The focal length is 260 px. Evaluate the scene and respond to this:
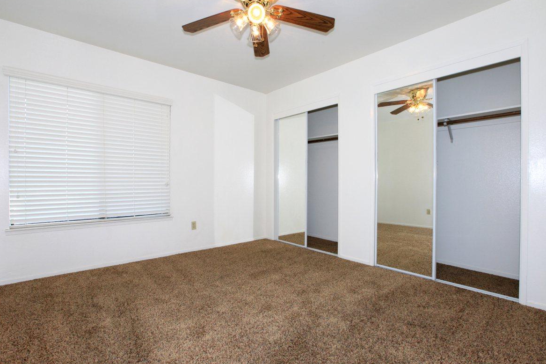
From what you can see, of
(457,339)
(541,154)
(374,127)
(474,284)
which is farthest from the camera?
(374,127)

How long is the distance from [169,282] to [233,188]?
6.26ft

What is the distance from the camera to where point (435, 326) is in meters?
1.85

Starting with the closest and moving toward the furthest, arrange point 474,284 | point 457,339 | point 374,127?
point 457,339
point 474,284
point 374,127

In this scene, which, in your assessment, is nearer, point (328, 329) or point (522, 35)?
point (328, 329)

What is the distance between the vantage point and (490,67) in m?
2.43

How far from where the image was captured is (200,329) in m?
1.81

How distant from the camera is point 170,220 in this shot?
3656 mm

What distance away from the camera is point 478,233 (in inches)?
115

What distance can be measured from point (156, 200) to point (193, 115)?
1344 mm

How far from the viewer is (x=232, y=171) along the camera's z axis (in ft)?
14.1

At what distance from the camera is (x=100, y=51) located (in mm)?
3115

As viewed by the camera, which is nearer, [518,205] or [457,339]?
[457,339]

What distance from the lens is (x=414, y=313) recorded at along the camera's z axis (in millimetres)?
2024

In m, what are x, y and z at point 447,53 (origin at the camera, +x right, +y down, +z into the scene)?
(1.76, -1.30, 2.59)

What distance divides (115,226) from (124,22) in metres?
2.29

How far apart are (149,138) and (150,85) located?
711 mm

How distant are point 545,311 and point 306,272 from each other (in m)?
2.00

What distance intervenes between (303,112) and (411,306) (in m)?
2.96

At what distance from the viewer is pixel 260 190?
467cm

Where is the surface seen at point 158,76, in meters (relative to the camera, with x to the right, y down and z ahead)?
(-1.57, -1.45, 3.57)

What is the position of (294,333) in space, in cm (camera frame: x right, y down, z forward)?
(15, 103, 177)

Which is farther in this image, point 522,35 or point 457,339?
point 522,35
